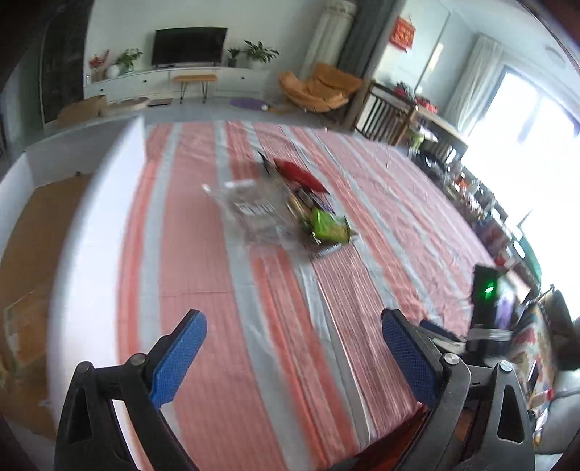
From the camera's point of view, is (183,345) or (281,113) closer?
(183,345)

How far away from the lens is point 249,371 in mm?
195

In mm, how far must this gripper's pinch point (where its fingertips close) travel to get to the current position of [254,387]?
120

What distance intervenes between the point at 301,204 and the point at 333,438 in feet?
1.077

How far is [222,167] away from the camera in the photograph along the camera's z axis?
38.7 centimetres

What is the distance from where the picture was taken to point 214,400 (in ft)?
0.546

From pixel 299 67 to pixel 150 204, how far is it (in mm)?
2939

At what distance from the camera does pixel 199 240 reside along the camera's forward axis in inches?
10.82

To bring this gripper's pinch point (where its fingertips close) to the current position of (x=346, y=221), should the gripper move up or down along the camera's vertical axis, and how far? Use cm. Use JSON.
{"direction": "up", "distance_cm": 7.6}

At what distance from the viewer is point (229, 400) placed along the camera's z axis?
170 mm

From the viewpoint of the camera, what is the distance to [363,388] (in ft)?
0.683

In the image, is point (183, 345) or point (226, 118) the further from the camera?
point (226, 118)

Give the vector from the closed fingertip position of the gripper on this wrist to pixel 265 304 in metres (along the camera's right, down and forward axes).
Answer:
(-0.032, 0.028, 0.115)

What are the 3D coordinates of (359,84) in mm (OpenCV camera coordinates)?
(707, -1768, 1848)

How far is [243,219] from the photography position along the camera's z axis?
31.8 centimetres

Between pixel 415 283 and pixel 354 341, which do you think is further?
pixel 415 283

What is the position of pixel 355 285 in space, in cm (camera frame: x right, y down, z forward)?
(8.6, 5.0, 29.8)

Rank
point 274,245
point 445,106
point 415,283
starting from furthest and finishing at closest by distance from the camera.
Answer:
point 445,106 > point 415,283 > point 274,245

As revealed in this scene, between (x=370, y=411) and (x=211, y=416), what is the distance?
0.555 feet

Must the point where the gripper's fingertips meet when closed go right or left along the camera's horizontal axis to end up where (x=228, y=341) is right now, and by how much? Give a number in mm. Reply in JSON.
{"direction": "left", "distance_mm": 66}

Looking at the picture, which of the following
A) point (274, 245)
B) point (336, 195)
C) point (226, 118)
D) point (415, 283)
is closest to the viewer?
point (274, 245)

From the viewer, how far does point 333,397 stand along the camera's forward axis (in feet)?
0.644

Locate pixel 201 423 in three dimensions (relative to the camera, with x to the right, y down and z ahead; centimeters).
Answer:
(-8.5, 16.2, 14.7)

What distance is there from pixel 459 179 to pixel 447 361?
1277mm

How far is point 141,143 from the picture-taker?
0.971 ft

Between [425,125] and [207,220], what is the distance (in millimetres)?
3348

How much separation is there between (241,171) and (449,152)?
3.310 meters
